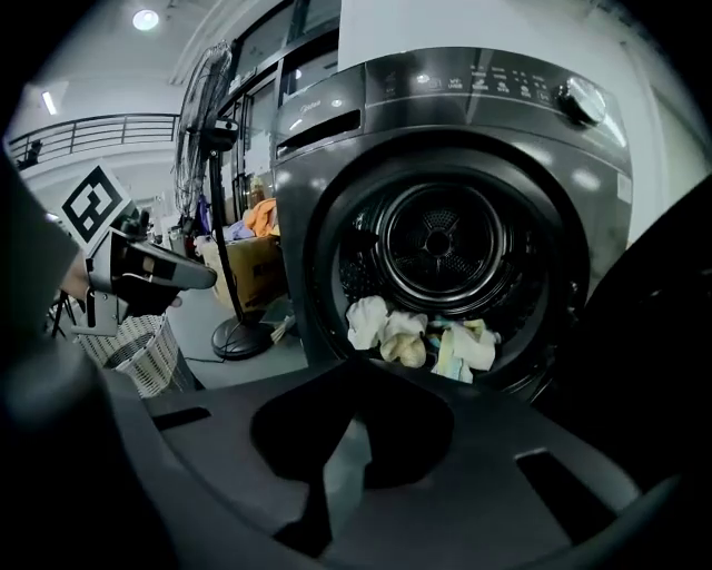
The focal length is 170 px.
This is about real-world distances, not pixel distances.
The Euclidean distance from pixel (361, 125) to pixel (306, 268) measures 25.0 centimeters.
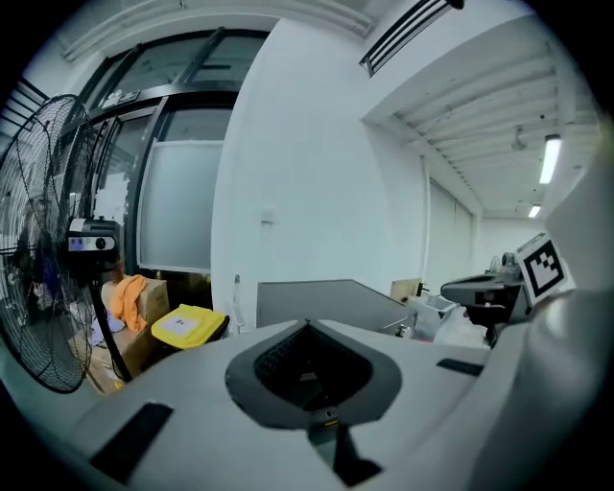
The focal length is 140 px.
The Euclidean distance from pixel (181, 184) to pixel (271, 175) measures 89.2 centimeters.
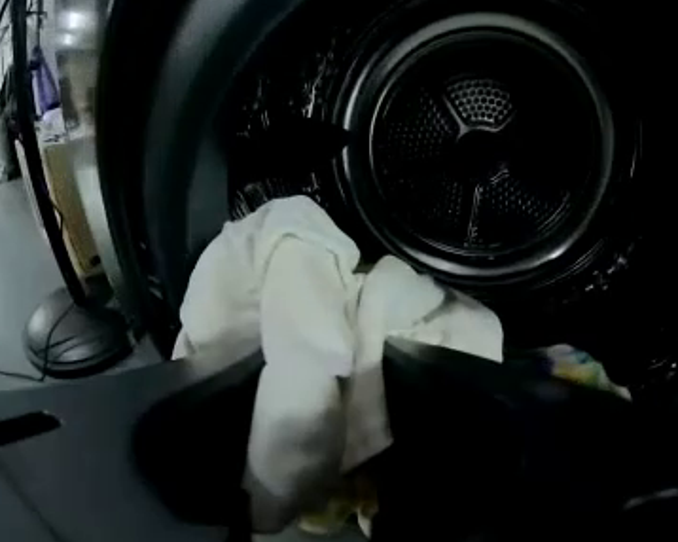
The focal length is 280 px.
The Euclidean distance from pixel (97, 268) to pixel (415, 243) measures 103.9 centimeters.
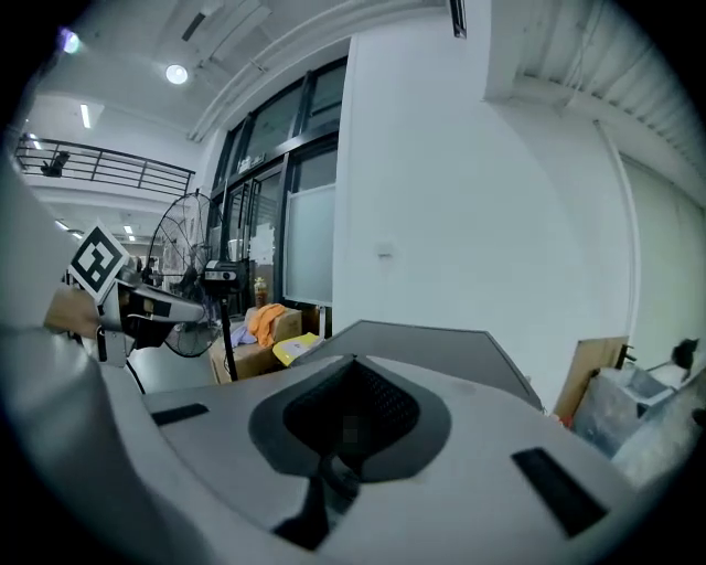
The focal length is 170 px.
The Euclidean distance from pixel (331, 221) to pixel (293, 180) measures 90.7 centimeters.
